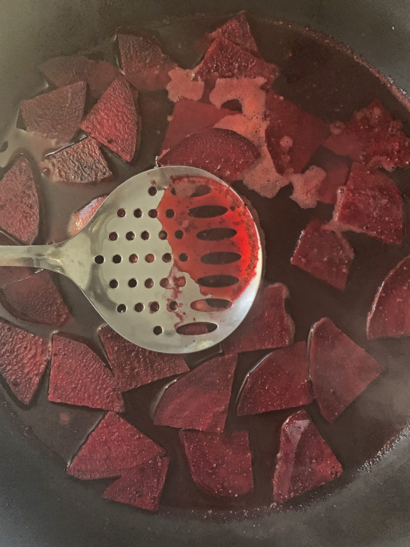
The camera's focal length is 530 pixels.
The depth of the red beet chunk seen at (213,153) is 11.4 inches.
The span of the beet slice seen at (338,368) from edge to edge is 1.5 inches.
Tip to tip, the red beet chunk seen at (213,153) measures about 2.1 inches.
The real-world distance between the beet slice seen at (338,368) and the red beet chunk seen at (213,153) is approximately 5.4 inches.
